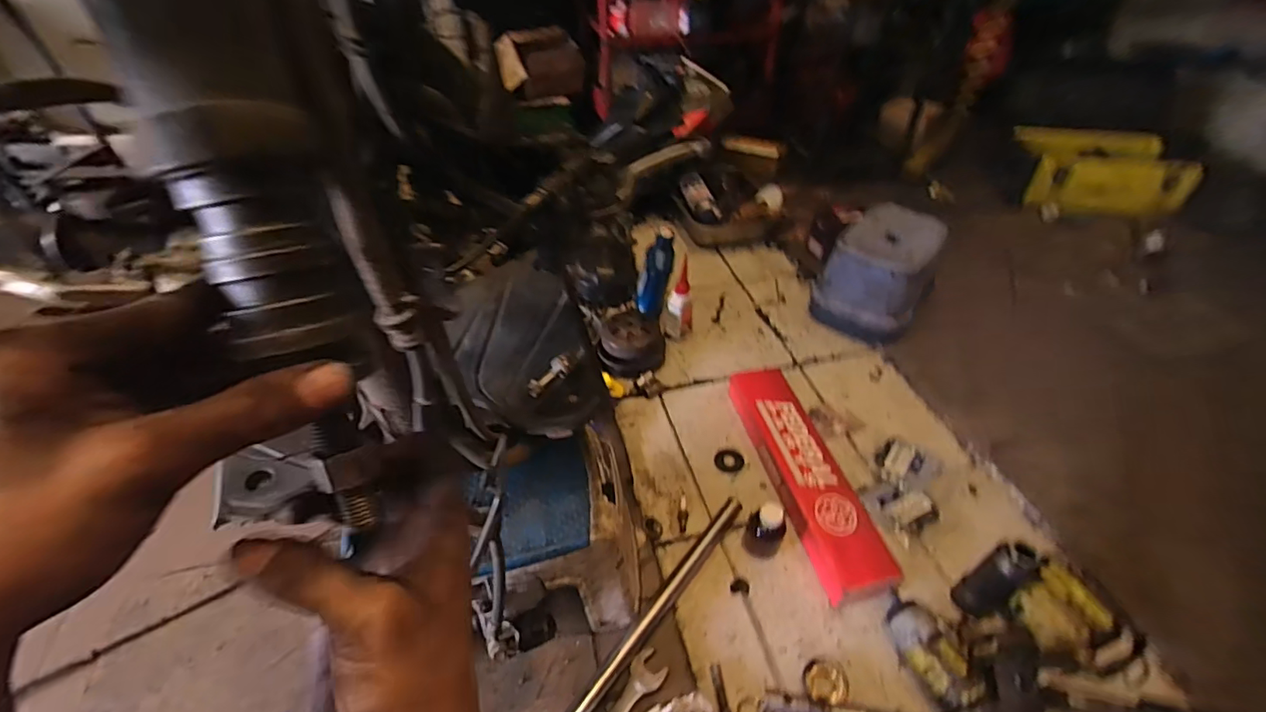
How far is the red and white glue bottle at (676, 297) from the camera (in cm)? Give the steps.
Edge pixels: (684, 254), (684, 336)
Actual span ≈ 16.9 cm
Span in the image = 336 - 254 = 82 px
Focal length ≈ 540 px
Distance = focal length × actual span / span in the image = 540 × 16.9 / 82 = 111.3 cm
